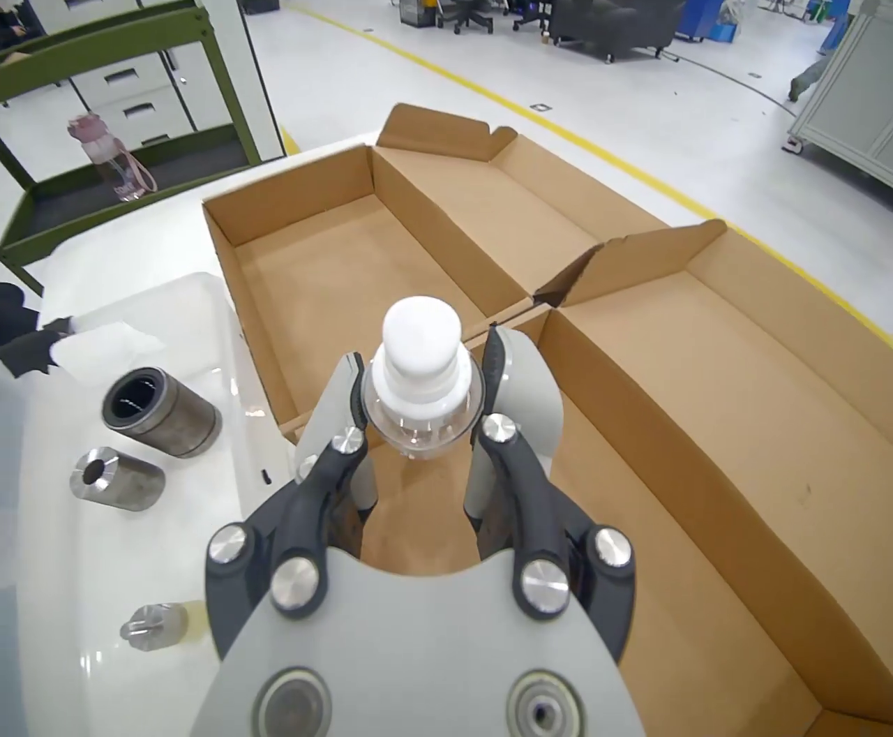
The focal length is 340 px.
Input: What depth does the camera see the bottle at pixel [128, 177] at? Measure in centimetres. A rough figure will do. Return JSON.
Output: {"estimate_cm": 81}
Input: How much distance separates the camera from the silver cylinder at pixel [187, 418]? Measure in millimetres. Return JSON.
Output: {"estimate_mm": 250}
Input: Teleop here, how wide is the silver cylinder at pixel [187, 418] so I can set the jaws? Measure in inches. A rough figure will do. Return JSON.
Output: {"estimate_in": 2}
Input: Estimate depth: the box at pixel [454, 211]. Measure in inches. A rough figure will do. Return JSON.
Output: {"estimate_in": 13}
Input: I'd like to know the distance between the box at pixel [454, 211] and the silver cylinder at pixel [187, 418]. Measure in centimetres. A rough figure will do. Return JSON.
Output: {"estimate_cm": 30}
